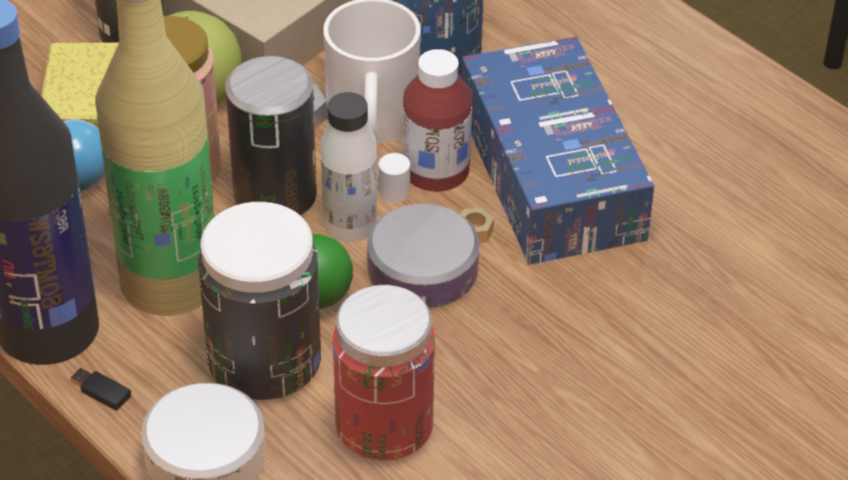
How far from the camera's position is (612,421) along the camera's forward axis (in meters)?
1.509

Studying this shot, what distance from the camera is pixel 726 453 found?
58.64 inches

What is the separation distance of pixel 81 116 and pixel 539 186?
0.375 m

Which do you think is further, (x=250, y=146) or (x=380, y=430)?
(x=250, y=146)

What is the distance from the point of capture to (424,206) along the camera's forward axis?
1.611 metres

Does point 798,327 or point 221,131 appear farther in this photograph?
point 221,131

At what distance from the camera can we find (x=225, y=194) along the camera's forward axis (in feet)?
5.471

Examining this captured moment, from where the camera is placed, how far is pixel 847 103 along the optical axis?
10.144ft

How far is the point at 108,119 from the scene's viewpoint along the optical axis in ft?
4.753

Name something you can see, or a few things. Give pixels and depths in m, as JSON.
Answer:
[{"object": "mug", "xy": [373, 76], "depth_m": 1.650}]

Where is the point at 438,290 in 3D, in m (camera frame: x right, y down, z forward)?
(0.011, 0.038, 1.566)

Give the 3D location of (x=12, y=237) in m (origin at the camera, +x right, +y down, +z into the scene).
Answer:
(-0.283, -0.002, 1.445)

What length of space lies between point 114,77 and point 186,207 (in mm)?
118

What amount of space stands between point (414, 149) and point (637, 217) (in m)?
0.183

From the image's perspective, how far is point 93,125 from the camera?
165.4cm

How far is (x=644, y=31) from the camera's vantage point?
1813mm

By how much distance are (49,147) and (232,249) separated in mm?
142

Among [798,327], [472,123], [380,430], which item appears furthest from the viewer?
[472,123]
